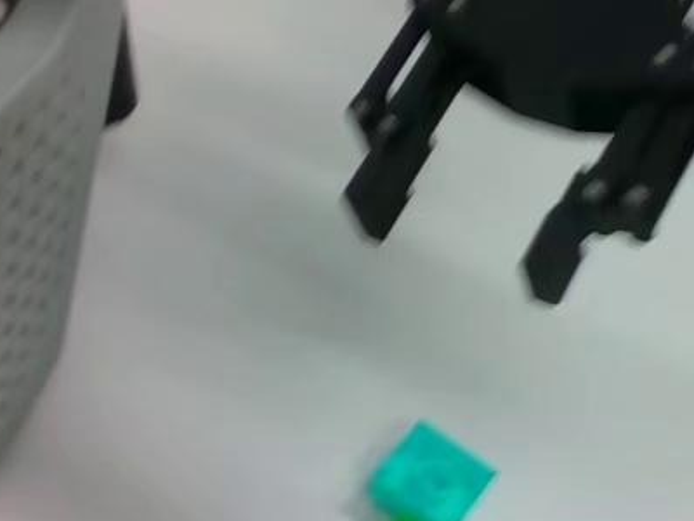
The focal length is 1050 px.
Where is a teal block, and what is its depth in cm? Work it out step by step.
Pixel: (429, 481)
Opposite edges: (391, 455), (467, 510)
Span in pixels = √((467 − 391)² + (510 − 455)²) = 94 px
Physical span ≈ 3.0 cm
Depth = focal length × physical span ÷ span in pixels = 1050 × 3.0 ÷ 94 = 33.5 cm
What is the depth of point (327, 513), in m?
0.328
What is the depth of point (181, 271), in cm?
37.8
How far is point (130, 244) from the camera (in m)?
0.379
